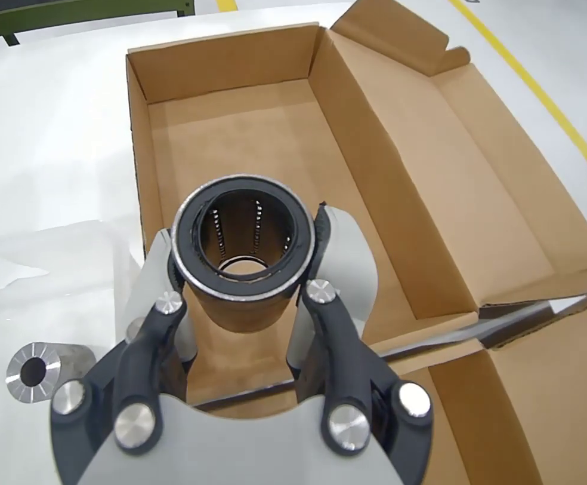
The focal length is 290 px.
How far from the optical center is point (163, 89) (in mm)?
301

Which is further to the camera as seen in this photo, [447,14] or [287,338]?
[447,14]

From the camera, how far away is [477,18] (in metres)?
1.536

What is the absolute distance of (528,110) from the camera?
1.286 meters

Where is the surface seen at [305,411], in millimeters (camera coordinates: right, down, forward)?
(3, 37, 63)

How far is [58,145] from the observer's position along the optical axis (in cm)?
27.9

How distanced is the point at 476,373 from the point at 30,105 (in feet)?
1.706

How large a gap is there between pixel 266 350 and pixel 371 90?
258 millimetres

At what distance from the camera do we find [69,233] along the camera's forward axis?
0.154 metres

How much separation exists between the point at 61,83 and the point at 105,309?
0.990 ft

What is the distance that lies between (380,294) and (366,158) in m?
0.128

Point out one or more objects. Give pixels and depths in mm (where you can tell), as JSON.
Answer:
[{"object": "green shelf cart", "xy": [113, 4], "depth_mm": 598}, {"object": "black cylindrical bearing", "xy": [243, 245]}, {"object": "small silver metal bushing", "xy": [45, 368], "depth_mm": 165}]

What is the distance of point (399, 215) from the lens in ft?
0.836

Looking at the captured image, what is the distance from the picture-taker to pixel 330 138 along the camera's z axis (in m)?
0.323

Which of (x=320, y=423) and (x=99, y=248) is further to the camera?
(x=99, y=248)

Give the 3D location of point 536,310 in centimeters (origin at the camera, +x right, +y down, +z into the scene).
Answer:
(15.9, 4.4, 19.8)

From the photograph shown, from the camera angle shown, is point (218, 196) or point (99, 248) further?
point (99, 248)

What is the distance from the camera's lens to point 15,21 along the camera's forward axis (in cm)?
54.0
